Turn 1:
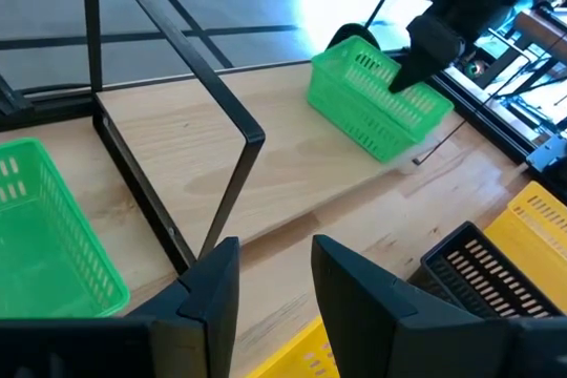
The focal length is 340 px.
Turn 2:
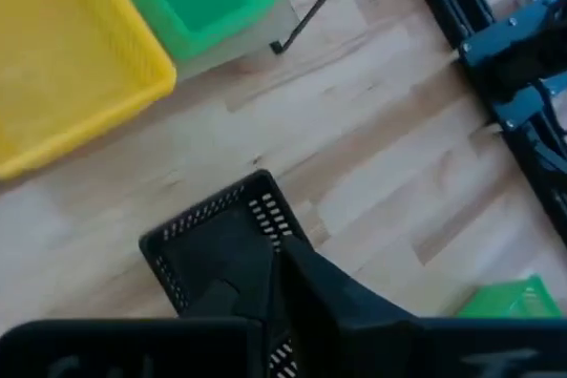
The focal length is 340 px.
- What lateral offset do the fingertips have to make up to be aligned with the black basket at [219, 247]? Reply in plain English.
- 3.2 cm left, more or less.
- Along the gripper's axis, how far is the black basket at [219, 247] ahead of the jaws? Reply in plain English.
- That'd be 17.2 cm.
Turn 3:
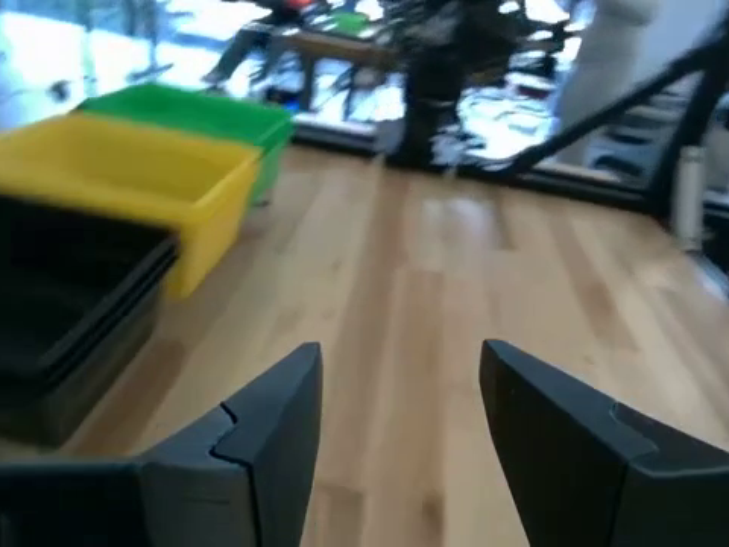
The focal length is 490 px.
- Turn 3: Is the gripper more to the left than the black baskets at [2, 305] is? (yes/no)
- no
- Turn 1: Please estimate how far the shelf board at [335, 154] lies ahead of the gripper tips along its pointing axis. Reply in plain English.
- 28.1 cm in the pointing direction.
